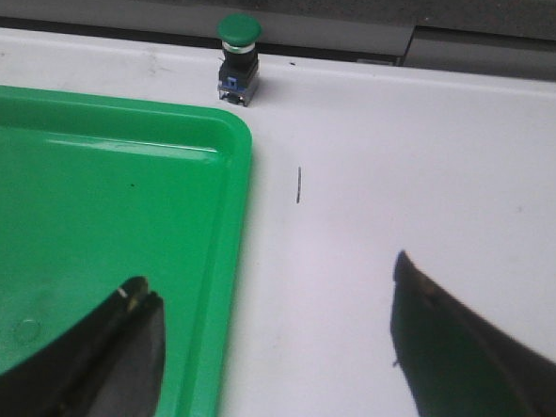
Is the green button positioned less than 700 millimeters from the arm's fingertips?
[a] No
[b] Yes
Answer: [b] Yes
